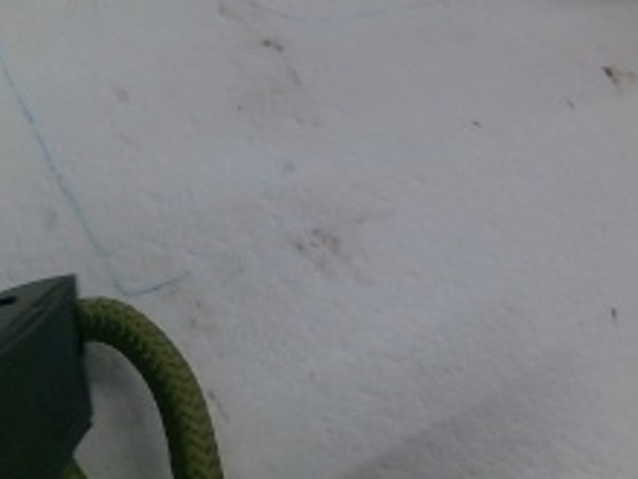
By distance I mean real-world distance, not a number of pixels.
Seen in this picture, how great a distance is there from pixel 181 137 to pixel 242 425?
0.061 metres

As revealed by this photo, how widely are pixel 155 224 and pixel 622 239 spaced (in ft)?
0.397

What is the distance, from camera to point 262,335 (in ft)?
0.386

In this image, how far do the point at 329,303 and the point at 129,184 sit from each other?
0.151 ft

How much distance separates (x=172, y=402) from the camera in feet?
0.328

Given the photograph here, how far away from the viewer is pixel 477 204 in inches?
6.07

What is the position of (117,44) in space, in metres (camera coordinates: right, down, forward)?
(-0.044, -0.043, 0.139)

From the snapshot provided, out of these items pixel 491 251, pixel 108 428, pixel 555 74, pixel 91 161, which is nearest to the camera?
pixel 108 428

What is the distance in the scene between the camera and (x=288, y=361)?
117 millimetres

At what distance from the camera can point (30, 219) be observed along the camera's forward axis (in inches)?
4.43

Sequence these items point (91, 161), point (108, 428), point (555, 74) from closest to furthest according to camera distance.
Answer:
point (108, 428)
point (91, 161)
point (555, 74)

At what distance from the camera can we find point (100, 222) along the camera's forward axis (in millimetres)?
117

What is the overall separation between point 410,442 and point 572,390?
0.143 ft

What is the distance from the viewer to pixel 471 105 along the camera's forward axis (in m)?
0.172

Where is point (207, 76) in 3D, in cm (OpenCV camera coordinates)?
(-2.5, -3.7, 14.4)

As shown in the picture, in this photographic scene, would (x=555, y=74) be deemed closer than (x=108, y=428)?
No

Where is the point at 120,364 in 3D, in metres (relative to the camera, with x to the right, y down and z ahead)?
(-0.034, 0.022, 0.107)

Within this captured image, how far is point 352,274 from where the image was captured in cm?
13.1

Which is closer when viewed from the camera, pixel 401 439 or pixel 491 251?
pixel 401 439

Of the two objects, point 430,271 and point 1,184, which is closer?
point 1,184

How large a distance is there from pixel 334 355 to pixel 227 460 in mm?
29

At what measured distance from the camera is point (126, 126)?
0.129 m

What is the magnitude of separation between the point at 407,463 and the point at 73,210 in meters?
0.078
